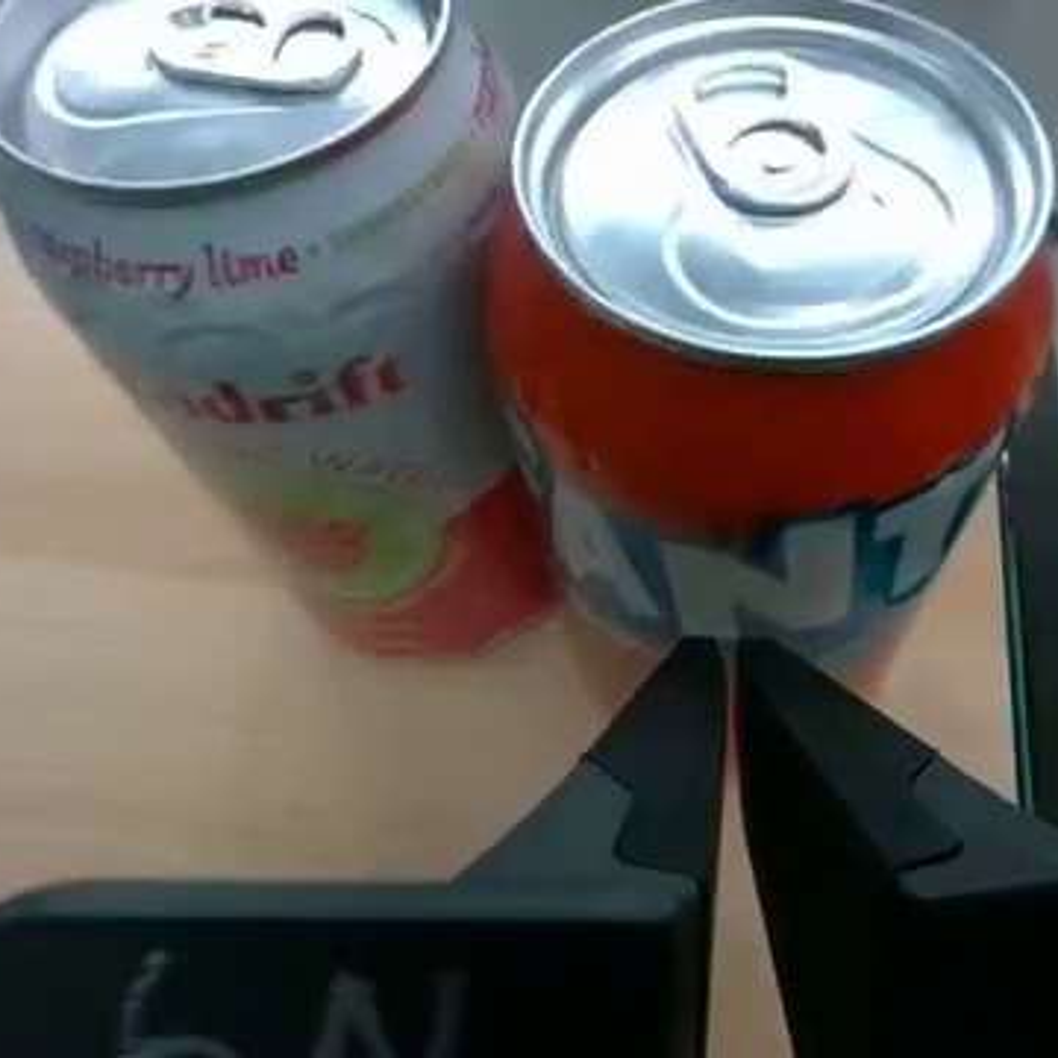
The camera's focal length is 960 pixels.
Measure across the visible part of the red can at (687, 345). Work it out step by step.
Physical size ~ 6.1 cm
Edge pixels: (492, 345), (1047, 345)
Size in the image = 1047 - 492 = 555 px
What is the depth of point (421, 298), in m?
0.114
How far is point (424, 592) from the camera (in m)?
0.168
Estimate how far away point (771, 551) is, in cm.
10.5
